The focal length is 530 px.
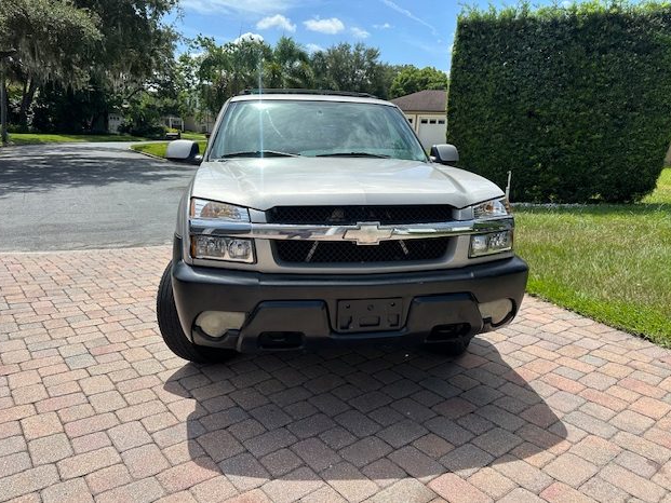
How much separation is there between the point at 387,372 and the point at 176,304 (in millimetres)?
1520

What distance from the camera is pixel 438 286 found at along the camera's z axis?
2657 millimetres

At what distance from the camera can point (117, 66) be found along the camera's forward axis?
21.1 m

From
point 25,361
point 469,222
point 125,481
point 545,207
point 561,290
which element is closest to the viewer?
point 125,481

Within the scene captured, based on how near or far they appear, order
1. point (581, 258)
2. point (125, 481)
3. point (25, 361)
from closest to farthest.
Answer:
point (125, 481), point (25, 361), point (581, 258)

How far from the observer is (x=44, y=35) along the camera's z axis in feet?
54.3

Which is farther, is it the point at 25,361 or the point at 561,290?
the point at 561,290

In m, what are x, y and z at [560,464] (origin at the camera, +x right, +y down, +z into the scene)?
(1.09, 1.03, 2.55)

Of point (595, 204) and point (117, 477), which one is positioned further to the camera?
point (595, 204)

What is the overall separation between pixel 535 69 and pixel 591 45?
3.61ft

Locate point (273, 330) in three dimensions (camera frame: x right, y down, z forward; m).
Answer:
(-0.30, 0.38, 2.53)

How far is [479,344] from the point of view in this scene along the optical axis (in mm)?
4041

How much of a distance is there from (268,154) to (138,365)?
5.46 feet

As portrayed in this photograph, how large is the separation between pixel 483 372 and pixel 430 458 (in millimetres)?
1121

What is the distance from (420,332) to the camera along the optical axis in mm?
2698

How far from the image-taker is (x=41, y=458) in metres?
2.50

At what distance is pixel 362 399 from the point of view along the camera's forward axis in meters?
3.15

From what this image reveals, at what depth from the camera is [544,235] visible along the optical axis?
7.55 meters

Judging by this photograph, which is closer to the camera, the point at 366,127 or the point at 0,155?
the point at 366,127

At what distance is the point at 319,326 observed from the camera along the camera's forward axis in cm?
254

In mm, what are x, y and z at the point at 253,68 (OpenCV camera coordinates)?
(-5495, -12254, 35285)

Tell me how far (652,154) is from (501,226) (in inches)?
390

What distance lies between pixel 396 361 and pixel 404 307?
1.16 meters
